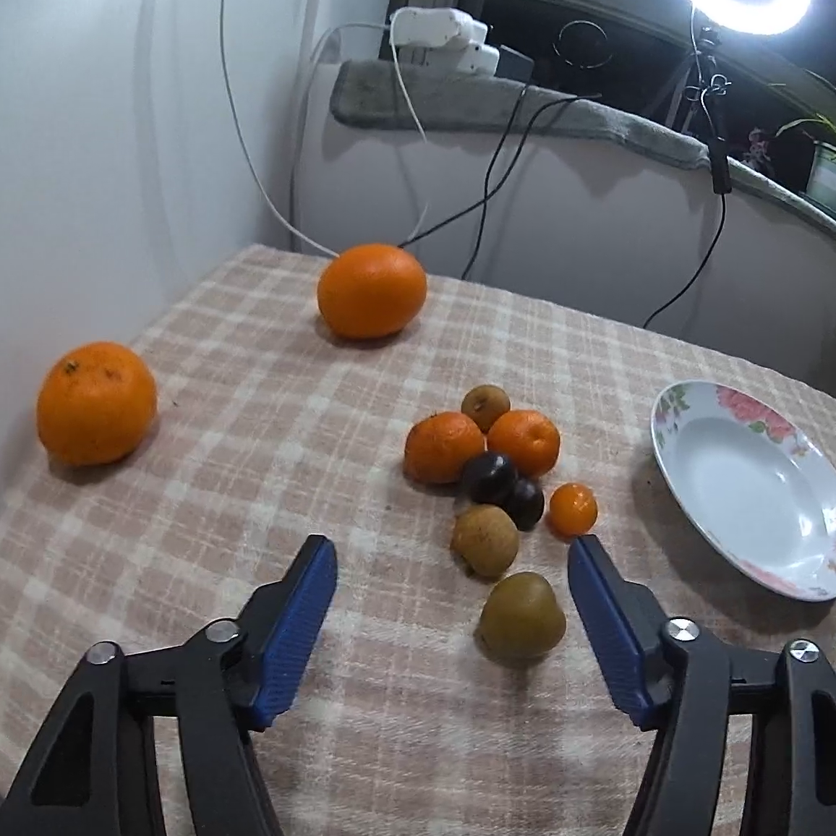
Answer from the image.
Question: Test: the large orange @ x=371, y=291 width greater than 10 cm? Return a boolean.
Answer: false

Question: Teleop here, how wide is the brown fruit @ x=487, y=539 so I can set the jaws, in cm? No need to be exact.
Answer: 3 cm

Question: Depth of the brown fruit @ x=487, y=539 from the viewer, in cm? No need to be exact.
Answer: 18 cm

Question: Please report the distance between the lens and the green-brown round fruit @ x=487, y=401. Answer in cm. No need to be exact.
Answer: 25 cm

